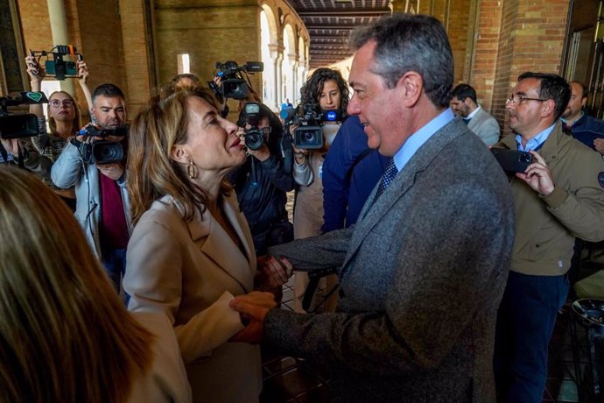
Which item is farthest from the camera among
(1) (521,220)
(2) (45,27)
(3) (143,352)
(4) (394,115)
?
(2) (45,27)

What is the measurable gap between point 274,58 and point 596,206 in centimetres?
1697

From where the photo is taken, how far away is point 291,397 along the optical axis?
8.73ft

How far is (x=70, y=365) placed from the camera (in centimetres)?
70

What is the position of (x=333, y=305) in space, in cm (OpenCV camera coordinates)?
(27, 89, 339)

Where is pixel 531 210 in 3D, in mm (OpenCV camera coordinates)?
(1236, 49, 2117)

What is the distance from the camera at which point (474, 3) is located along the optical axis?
7176 millimetres

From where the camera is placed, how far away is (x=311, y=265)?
175 cm

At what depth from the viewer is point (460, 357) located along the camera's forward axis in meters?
1.12

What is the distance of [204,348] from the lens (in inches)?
47.0

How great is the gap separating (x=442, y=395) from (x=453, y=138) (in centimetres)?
74

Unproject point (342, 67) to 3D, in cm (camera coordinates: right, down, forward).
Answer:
(364, -1193, 3519)

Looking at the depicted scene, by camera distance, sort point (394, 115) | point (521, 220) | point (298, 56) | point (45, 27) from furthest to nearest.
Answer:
1. point (298, 56)
2. point (45, 27)
3. point (521, 220)
4. point (394, 115)

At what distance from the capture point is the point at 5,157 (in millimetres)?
2674

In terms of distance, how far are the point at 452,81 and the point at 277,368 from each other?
247 centimetres

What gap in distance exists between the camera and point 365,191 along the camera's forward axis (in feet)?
8.15

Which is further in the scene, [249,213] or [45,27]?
[45,27]

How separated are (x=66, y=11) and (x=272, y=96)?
12.1m

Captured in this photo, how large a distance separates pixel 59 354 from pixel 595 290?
3.67m

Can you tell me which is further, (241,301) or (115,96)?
(115,96)

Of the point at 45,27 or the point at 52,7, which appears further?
the point at 45,27

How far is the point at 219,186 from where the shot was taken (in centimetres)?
172

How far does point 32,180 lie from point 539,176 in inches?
79.7
